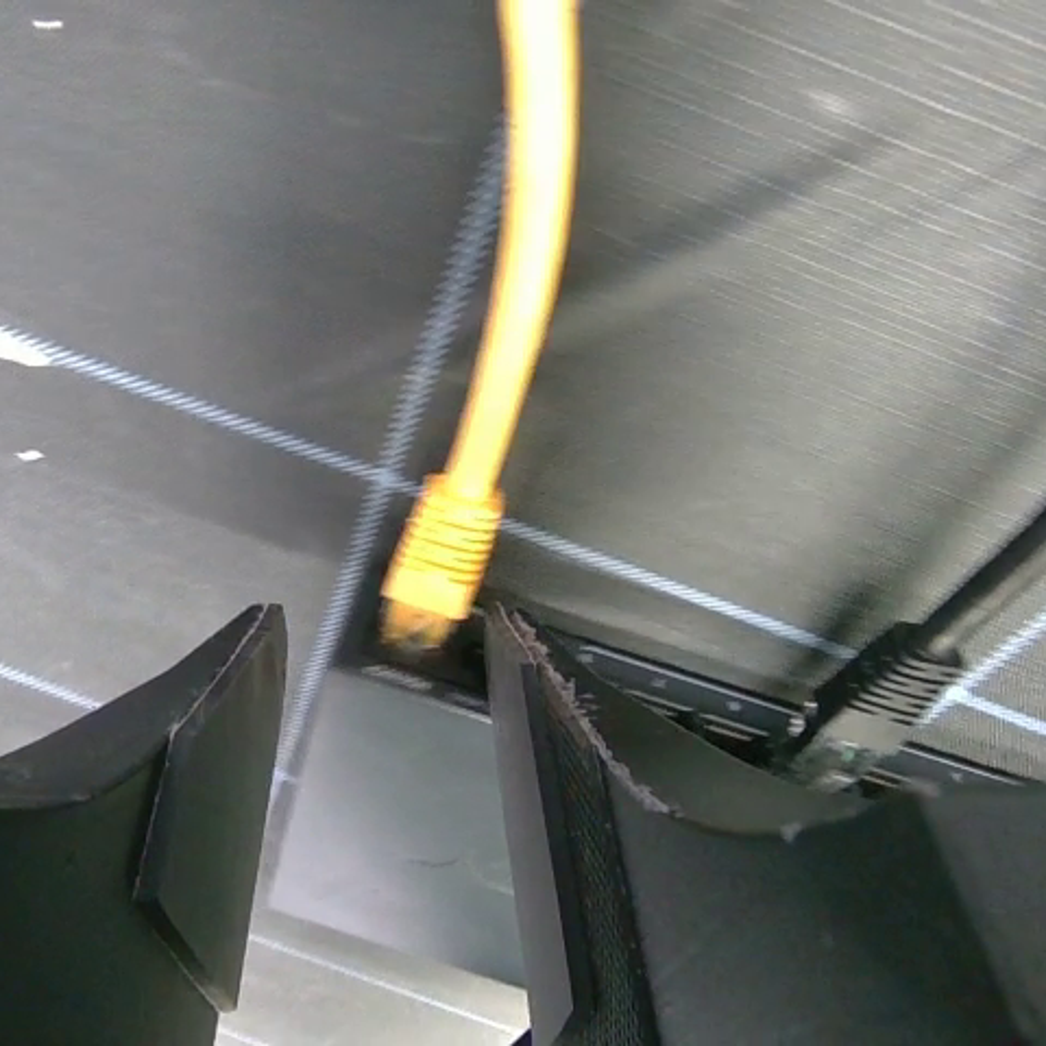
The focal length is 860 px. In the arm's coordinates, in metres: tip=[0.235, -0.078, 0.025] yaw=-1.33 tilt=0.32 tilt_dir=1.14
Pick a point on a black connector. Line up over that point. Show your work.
Black connector: at (888, 676)
Spot straight below the gripper: (383, 624)
Error right in the image ≈ 0.081 m
Error up in the image ≈ 0.007 m (as if seen from straight overhead; perspective puts the point's pixel below the landing spot)
Image right, in the arm's axes = (cos(yaw), sin(yaw)) = (cos(-1.33), sin(-1.33)) = (0.238, -0.971)
Image up, in the arm's axes = (-sin(yaw), cos(yaw)) = (0.971, 0.238)
Move = error right × image right + error up × image up = 0.081 × (0.238, -0.971) + 0.007 × (0.971, 0.238) = (0.026, -0.077) m
Target = tip + move = (0.235, -0.078) + (0.026, -0.077) = (0.261, -0.155) m
Distance to move = √(0.026² + (-0.077)²) = 0.081 m
Lined up already (within 0.02 m)? 0.081 ≥ 0.02, so no
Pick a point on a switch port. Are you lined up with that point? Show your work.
Switch port: at (463, 659)
Spot straight below the gripper: (383, 624)
Error right in the image ≈ 0.014 m
Error up in the image ≈ -0.006 m
Image right, in the arm's axes = (cos(yaw), sin(yaw)) = (cos(-1.33), sin(-1.33)) = (0.238, -0.971)
Image up, in the arm's axes = (-sin(yaw), cos(yaw)) = (0.971, 0.238)
Move = error right × image right + error up × image up = 0.014 × (0.238, -0.971) + (-0.006) × (0.971, 0.238) = (-0.002, -0.015) m
Target = tip + move = (0.235, -0.078) + (-0.002, -0.015) = (0.233, -0.093) m
Distance to move = √((-0.002)² + (-0.015)²) = 0.015 m
Lined up (within 0.02 m)? 0.015 < 0.02, so yes
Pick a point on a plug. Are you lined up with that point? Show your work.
Plug: at (443, 558)
Spot straight below the gripper: (383, 624)
Error right in the image ≈ 0.011 m
Error up in the image ≈ 0.020 m
Image right, in the arm's axes = (cos(yaw), sin(yaw)) = (cos(-1.33), sin(-1.33)) = (0.238, -0.971)
Image up, in the arm's axes = (-sin(yaw), cos(yaw)) = (0.971, 0.238)
Move = error right × image right + error up × image up = 0.011 × (0.238, -0.971) + 0.020 × (0.971, 0.238) = (0.022, -0.006) m
Target = tip + move = (0.235, -0.078) + (0.022, -0.006) = (0.257, -0.084) m
Distance to move = √(0.022² + (-0.006)²) = 0.023 m
Lined up (within 0.02 m)? 0.023 ≥ 0.02, so no
